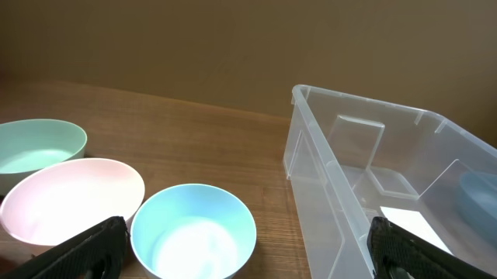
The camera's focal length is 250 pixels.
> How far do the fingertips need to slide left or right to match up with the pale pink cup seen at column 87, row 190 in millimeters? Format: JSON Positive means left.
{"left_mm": 191}
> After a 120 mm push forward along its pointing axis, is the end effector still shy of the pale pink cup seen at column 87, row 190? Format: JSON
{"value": true}
